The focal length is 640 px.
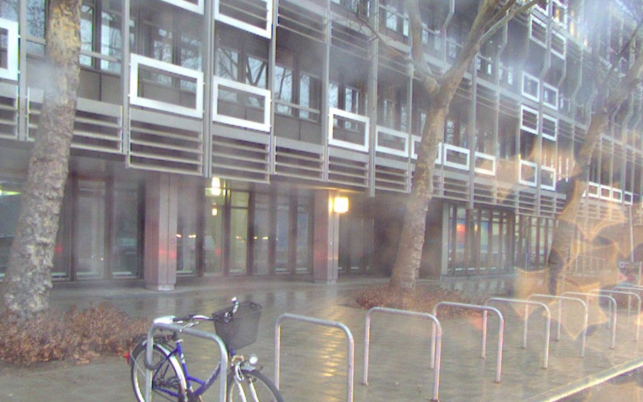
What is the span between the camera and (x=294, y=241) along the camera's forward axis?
2525 cm

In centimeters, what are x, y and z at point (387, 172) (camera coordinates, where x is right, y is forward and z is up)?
(238, 2466, 99)

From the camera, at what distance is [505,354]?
9642mm

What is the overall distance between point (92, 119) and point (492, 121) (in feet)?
78.8

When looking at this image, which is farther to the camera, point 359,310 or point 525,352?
point 359,310

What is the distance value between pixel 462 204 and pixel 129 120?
67.0 feet

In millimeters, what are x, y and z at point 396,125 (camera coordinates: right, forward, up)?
(2778, 25846, 2768)

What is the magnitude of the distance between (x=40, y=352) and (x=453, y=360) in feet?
17.7

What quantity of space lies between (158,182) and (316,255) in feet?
25.2

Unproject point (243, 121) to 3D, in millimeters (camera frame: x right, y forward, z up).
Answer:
(-2082, 17014, 2027)

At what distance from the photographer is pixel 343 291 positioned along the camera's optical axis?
61.1 feet

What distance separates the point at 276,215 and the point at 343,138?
494cm

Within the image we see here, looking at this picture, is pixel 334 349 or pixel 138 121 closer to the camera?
pixel 334 349

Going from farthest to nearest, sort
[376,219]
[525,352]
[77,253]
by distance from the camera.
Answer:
[376,219], [77,253], [525,352]

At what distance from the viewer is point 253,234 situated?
23.2m

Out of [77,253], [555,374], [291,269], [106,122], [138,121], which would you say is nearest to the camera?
[555,374]

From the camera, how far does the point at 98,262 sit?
1846 centimetres

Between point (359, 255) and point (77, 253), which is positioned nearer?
point (77, 253)

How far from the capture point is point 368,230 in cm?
2921

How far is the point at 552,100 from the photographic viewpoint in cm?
3498

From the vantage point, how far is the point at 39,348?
704cm

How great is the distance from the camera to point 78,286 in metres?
15.8

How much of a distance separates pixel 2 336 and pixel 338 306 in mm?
9029
